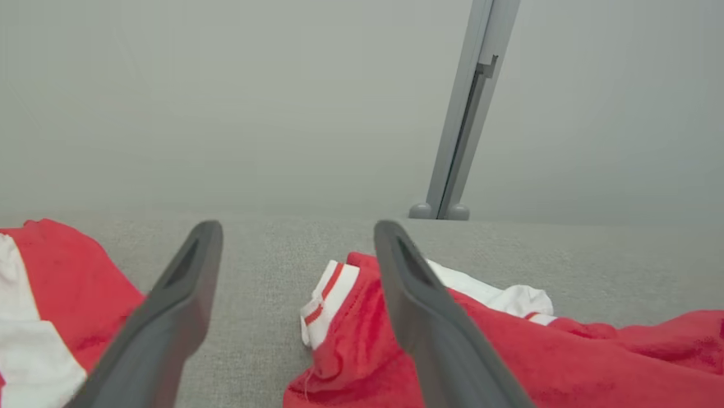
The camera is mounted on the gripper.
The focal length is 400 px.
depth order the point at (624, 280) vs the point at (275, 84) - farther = The point at (275, 84).
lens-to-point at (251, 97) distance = 0.605 m.
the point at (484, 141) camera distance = 0.704 m.
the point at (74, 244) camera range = 0.252 m.
